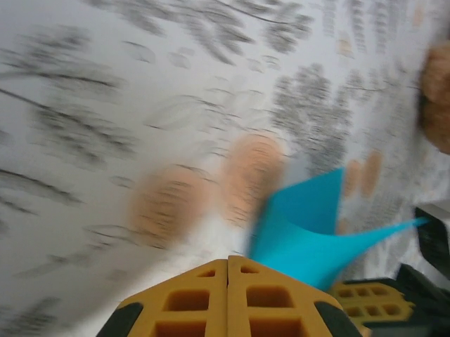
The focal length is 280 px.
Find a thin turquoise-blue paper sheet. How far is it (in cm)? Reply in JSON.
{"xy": [277, 245], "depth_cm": 13.0}
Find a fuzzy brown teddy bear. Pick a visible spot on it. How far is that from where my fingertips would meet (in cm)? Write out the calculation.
Where the fingertips would meet: pixel (227, 271), depth ≈ 9.3 cm
Fuzzy brown teddy bear: pixel (436, 71), depth ≈ 24.9 cm
Forward = object depth - fingertip depth = 24.9 - 9.3 = 15.6 cm
Right of the fingertips ≈ 19.4 cm
Down from the fingertips ≈ -12.3 cm
Distance = √(forward² + right² + down²) = √(15.6² + 19.4² + (-12.3)²) = 27.8 cm
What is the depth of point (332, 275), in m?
0.185
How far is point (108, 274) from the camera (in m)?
0.084
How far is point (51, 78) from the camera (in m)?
0.063
